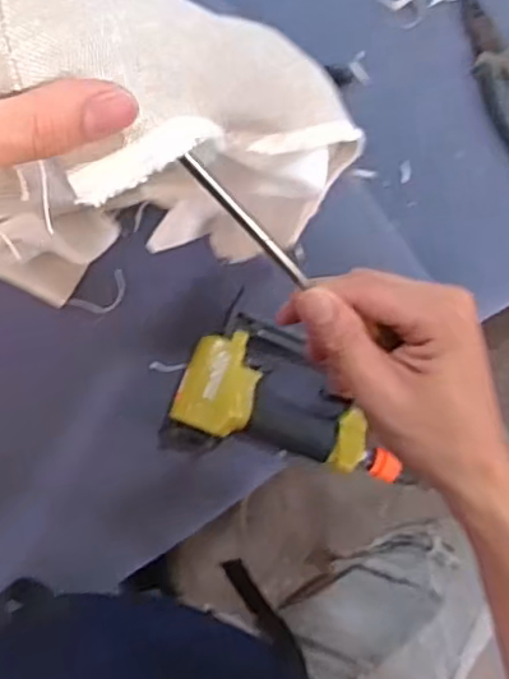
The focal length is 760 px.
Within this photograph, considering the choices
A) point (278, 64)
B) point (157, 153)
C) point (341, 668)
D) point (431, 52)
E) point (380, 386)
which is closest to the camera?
point (157, 153)

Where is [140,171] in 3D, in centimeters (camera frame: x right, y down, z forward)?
(-3.8, -5.6, 25.0)

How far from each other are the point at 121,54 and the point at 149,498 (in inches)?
18.76

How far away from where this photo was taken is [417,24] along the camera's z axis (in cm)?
80.5

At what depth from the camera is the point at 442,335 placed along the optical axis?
353mm

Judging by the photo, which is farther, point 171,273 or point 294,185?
point 171,273

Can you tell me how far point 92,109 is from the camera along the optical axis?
0.225 metres

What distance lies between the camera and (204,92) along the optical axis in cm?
32.0

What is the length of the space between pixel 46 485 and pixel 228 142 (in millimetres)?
378

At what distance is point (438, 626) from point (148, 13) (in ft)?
1.937

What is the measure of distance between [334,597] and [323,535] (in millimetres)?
726

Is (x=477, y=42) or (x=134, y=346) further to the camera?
(x=477, y=42)

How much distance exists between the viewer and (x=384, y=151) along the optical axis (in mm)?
785

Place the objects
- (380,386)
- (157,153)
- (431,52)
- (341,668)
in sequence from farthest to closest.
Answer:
(431,52) → (341,668) → (380,386) → (157,153)

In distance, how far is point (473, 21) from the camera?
816 mm

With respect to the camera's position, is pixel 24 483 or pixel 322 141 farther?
pixel 24 483

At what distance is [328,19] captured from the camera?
0.801 meters

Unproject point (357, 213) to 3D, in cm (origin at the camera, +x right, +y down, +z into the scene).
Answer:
(10.3, -12.8, 77.5)

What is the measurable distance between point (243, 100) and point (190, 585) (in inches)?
47.38

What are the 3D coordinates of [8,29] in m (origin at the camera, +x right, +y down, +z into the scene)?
(-0.073, -0.092, 0.214)

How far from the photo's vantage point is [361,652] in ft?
2.207

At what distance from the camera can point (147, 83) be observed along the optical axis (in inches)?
10.29
